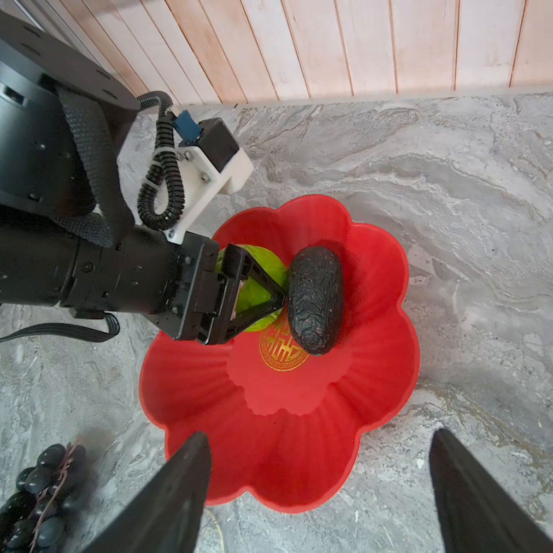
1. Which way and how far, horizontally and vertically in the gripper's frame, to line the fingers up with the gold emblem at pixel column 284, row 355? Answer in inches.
To center the gold emblem at pixel column 284, row 355 on the tool axis, the gripper moves 1.1 inches left and 4.5 inches down.
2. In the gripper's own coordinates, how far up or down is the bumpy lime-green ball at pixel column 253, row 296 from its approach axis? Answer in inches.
The up/down move of the end effector in its own frame that lines it up with the bumpy lime-green ball at pixel column 253, row 296 is 1.8 inches down.
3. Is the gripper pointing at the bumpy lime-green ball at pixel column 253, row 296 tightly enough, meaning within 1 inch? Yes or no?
No.
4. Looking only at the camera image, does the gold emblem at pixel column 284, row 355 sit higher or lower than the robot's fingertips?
In the camera image, the gold emblem at pixel column 284, row 355 appears higher than the robot's fingertips.
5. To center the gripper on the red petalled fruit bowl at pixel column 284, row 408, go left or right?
Left for the red petalled fruit bowl at pixel column 284, row 408.
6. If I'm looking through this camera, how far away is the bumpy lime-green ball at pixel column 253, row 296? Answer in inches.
10.2 inches, roughly.
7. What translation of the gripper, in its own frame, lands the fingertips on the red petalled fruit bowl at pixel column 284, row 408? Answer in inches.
In the end effector's own frame, reaching the red petalled fruit bowl at pixel column 284, row 408 takes a move of 1.1 inches left, 5.4 inches down and 5.2 inches forward.
